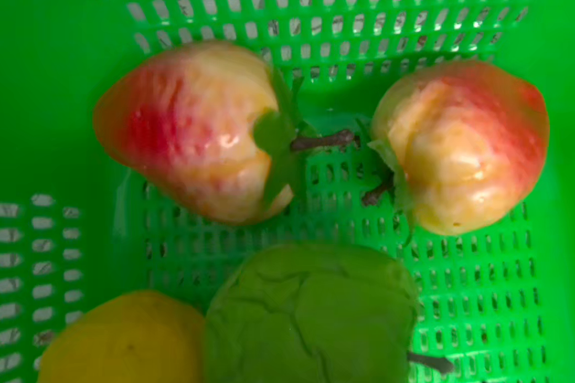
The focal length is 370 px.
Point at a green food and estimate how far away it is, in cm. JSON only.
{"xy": [310, 318], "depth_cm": 9.3}
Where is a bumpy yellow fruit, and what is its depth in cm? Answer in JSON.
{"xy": [134, 343], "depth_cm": 11.3}
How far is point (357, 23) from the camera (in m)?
0.13
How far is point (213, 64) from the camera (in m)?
0.10
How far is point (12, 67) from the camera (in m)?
0.10
